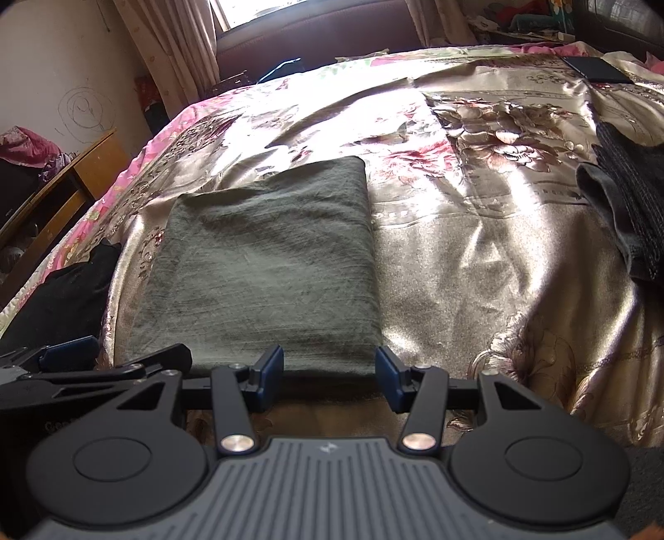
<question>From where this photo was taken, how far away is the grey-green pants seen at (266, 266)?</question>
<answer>24.2 centimeters</answer>
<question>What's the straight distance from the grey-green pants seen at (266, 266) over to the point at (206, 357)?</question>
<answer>8.6 centimeters</answer>
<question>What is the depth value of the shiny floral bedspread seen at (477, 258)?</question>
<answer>19.9 centimeters</answer>
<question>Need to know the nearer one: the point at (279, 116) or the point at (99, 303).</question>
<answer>The point at (99, 303)</answer>
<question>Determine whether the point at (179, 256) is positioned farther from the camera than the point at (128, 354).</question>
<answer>Yes</answer>
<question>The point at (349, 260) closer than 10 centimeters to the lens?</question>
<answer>No</answer>
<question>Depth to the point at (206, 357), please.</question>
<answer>19.3 centimeters</answer>
